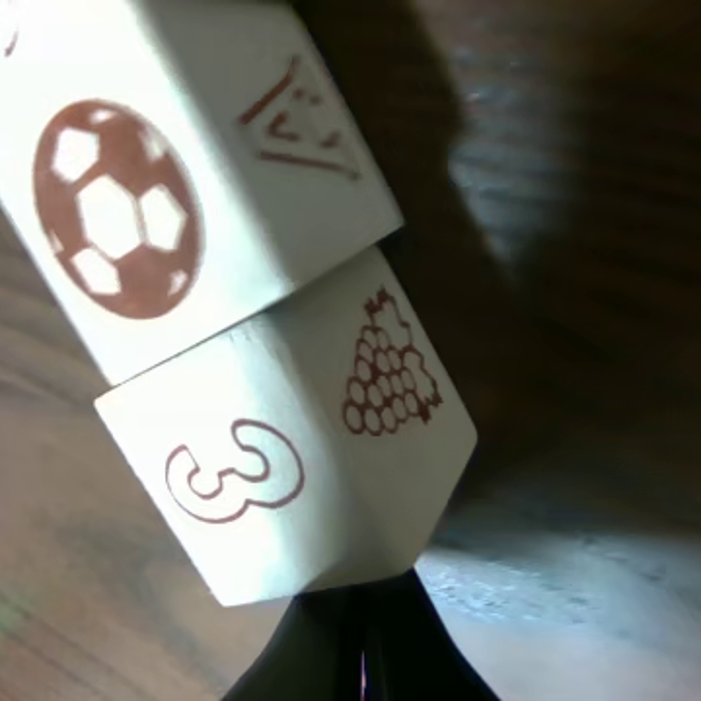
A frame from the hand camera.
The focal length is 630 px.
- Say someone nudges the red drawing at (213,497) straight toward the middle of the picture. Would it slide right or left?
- Right
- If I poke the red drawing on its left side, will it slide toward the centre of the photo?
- Yes
